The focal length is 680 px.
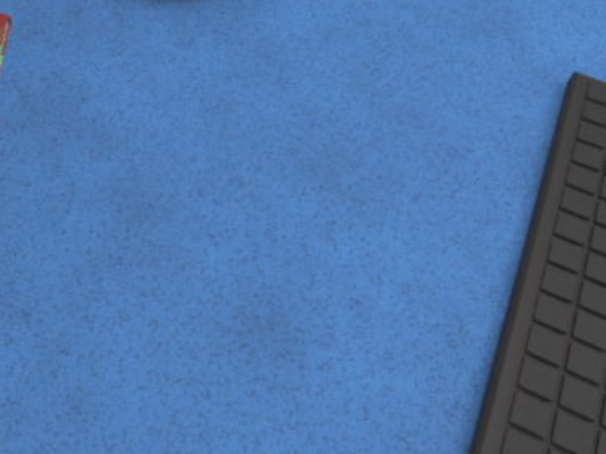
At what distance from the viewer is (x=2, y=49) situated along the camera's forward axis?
42.7 centimetres

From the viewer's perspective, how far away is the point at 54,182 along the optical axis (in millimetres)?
382

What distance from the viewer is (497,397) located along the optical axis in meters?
0.349

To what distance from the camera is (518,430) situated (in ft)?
1.123

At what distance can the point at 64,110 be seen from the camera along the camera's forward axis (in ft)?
1.347
